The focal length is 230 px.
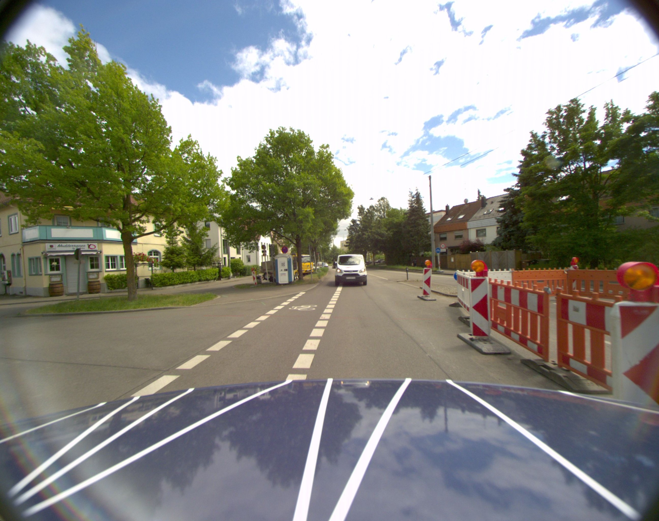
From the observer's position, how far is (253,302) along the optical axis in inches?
392

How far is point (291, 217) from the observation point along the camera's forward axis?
17.4 meters

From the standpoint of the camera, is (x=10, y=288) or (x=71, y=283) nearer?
(x=71, y=283)

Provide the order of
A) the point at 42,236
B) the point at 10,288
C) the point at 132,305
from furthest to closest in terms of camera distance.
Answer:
the point at 10,288, the point at 42,236, the point at 132,305

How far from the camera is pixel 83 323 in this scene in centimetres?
788

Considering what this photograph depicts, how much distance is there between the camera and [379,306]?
8.59 m

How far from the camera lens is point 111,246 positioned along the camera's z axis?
18.3 m

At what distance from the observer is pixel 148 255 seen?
21.8m

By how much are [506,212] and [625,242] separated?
1039cm

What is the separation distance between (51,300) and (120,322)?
14317 mm

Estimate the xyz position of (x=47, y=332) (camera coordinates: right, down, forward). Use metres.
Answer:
(-8.30, 2.04, 6.78)

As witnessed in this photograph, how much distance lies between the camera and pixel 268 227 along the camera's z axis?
50.7ft

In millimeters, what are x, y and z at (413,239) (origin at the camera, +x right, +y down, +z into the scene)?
(14173, -4080, 39623)

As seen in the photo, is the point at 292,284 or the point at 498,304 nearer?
the point at 498,304

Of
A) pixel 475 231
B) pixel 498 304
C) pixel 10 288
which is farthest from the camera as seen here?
pixel 475 231

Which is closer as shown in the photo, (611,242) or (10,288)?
(611,242)

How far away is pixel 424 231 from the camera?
3821cm

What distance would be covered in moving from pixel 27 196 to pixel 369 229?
173 feet

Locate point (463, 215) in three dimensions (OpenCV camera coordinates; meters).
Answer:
(21.79, -7.78, 38.08)

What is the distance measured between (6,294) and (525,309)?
33.1 m

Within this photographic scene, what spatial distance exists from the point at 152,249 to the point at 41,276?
23.7ft

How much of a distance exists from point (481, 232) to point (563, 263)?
19676 mm

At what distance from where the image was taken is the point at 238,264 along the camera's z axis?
115ft
